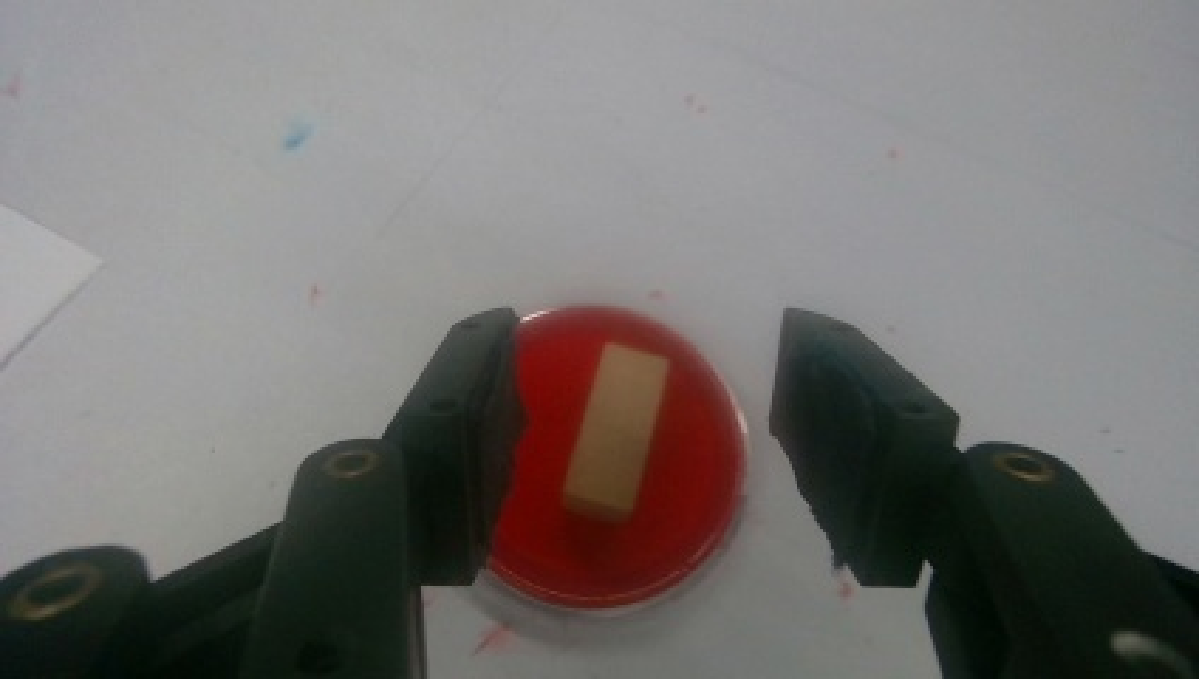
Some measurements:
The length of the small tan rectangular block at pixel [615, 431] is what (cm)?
3.8 cm

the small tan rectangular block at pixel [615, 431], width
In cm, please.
1.4 cm

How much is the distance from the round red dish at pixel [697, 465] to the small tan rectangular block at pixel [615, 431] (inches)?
1.2 in

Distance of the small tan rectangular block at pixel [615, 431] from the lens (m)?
0.131 m

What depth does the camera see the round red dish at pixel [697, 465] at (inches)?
6.0 in

